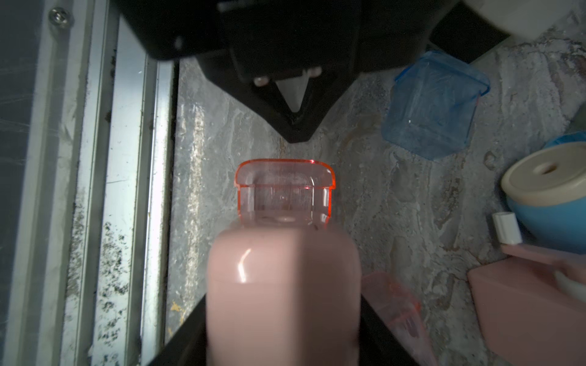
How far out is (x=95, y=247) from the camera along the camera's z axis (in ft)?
0.44

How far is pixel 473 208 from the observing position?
163 mm

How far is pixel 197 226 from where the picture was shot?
14.0cm

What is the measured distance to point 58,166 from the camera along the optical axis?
0.13 metres

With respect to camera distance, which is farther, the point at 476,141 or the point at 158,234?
the point at 476,141

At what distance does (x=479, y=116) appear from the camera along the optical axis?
0.17 metres

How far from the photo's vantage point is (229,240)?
6.9cm

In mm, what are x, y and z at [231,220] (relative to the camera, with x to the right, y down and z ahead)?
(-37, 26, 142)

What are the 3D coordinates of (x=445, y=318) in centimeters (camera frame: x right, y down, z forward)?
(12.1, 9.7, 15.3)

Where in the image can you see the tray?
(285, 190)

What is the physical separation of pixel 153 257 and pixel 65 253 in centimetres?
5.3

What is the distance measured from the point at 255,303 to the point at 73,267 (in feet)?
0.47

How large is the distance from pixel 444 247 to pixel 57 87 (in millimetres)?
295

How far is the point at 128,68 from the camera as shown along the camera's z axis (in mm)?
144

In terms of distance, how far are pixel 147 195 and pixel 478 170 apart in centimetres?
25.2

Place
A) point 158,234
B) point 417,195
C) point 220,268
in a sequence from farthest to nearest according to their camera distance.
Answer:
point 417,195 → point 158,234 → point 220,268

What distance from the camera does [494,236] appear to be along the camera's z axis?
163mm

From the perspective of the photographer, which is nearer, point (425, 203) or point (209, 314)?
point (209, 314)
